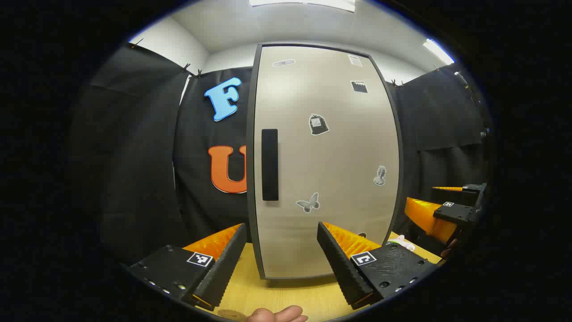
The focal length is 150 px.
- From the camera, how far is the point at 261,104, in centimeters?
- ~27.4 cm
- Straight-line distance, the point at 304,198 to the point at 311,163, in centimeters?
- ~8.1 cm
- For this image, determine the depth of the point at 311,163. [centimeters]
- ~27.4 cm
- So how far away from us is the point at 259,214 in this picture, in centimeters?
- ~27.1 cm
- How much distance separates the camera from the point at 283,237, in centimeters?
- ~27.3 cm
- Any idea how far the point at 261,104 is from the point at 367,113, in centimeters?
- ~24.3 cm
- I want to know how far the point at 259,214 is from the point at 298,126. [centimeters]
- ~21.8 cm
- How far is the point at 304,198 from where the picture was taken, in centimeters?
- ~27.3 cm
